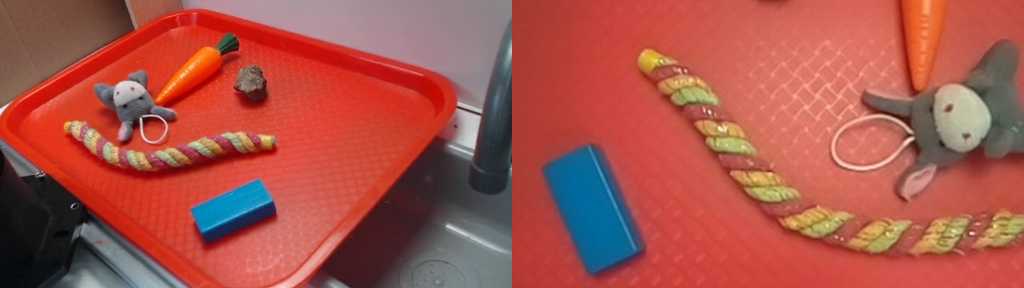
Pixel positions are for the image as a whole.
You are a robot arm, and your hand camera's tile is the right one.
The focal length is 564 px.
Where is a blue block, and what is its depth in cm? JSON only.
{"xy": [592, 208], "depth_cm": 28.1}
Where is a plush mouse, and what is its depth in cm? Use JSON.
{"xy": [979, 118], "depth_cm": 25.8}
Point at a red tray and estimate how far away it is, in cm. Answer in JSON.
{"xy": [817, 283], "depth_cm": 28.8}
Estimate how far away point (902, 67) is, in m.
0.298
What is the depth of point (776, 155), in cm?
29.3
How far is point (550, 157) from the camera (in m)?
0.292
